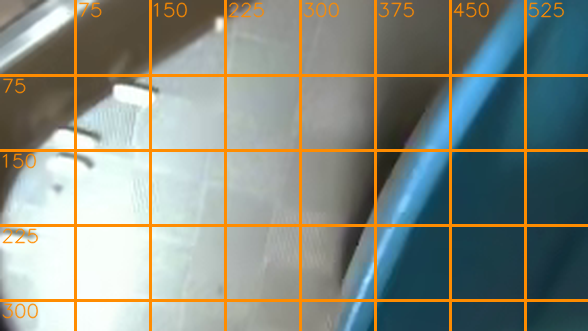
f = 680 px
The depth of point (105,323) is 12.6 centimeters.
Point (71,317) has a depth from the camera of 12.6 centimeters.
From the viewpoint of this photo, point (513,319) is 10.8 centimeters away.
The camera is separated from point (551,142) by 9.9 centimeters.
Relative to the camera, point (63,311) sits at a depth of 12.5 centimeters.
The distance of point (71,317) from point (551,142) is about 8.9 centimeters.
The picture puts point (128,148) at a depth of 11.5 centimeters.
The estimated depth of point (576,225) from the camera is 10.6 centimeters.
